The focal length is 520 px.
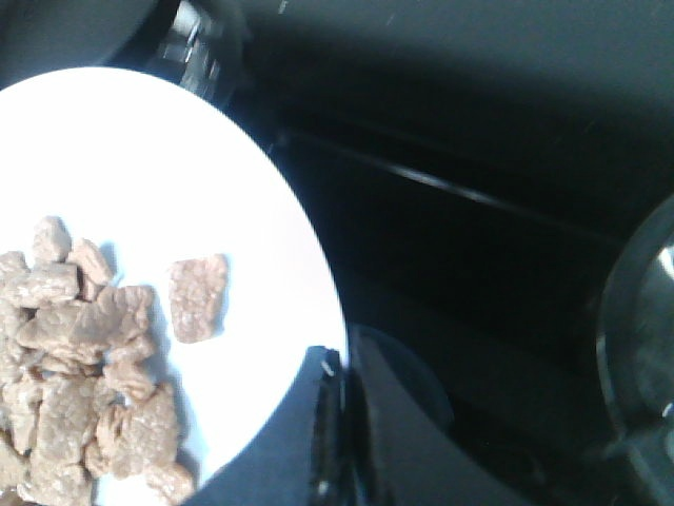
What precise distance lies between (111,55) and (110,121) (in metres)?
0.189

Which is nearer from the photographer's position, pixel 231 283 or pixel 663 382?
pixel 231 283

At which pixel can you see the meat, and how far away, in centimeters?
(85, 390), 14.4 centimeters

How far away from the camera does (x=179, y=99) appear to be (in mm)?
128

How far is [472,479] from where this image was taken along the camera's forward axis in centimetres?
6.5

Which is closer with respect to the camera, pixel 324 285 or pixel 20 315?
pixel 324 285

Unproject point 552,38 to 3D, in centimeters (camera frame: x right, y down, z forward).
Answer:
(12.3, -11.4, 29.4)

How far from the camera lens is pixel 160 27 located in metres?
0.313

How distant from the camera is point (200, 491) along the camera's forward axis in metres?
0.065

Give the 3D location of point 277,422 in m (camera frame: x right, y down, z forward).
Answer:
(-0.009, 0.028, 0.081)

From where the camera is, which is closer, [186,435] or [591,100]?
[186,435]

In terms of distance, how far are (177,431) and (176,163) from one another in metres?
0.072

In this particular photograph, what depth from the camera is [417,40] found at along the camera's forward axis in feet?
1.042

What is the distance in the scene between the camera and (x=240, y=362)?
0.138 m

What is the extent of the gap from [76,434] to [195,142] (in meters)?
0.084

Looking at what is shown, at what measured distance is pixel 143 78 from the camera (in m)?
0.129

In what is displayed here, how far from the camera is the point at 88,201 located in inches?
6.06
